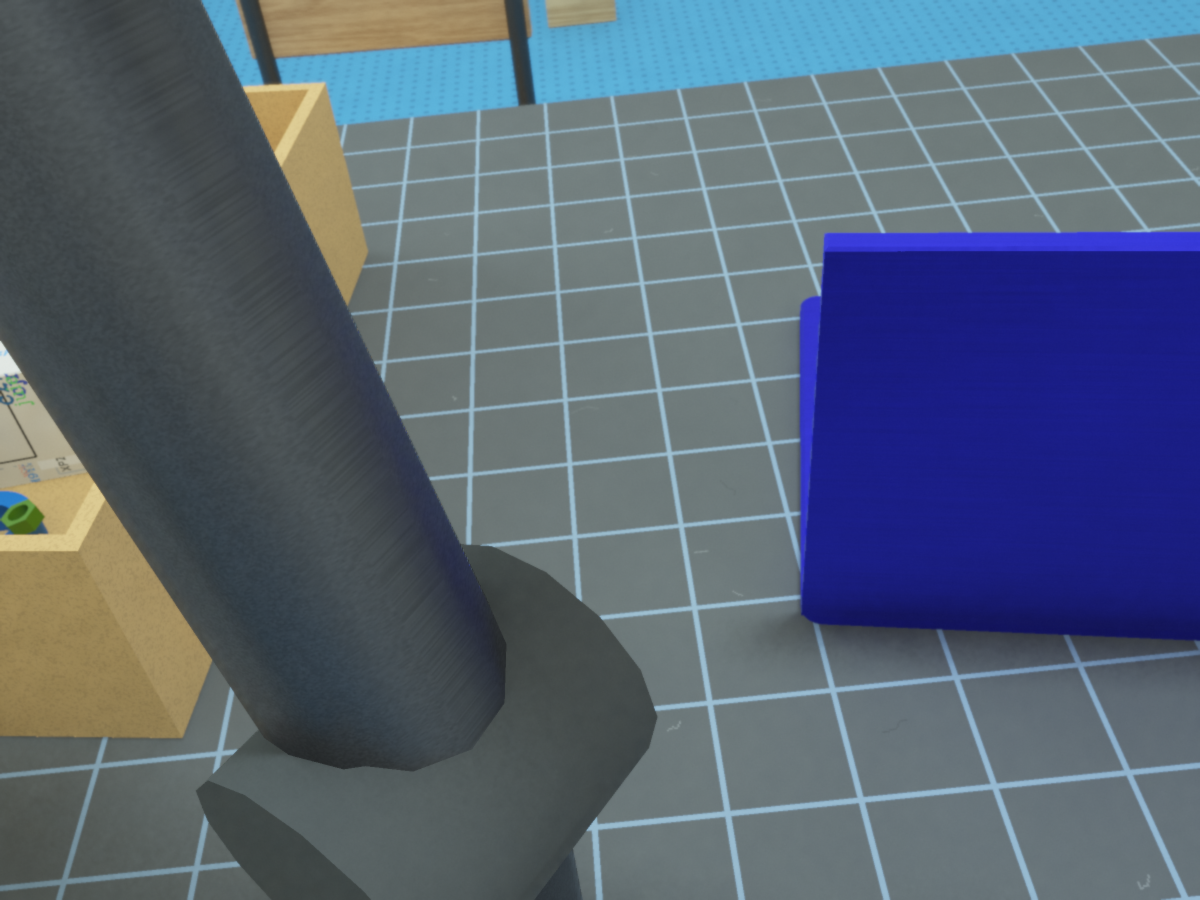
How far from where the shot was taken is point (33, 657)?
18.92 inches

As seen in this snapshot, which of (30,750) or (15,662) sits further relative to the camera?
(30,750)

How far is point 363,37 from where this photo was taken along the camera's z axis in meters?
1.745

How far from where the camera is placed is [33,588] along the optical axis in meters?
0.450

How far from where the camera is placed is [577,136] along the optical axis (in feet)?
2.918

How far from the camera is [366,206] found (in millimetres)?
838

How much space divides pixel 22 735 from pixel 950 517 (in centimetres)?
40.7

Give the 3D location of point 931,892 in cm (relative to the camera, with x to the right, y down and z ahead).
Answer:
(12.2, 16.3, 43.7)

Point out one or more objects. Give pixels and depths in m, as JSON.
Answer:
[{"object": "nut", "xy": [23, 518], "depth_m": 0.577}]

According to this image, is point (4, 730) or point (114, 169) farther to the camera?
point (4, 730)

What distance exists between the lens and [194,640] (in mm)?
527

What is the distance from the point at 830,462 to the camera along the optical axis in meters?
0.438

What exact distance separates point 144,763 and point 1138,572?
1.379 feet

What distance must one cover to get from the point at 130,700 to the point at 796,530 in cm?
31.0

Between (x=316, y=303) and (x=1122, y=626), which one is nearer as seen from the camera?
(x=316, y=303)

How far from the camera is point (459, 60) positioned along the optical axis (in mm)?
3115

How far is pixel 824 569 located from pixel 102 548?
0.941 ft

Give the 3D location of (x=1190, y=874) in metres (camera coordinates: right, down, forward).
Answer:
(0.217, 0.156, 0.434)
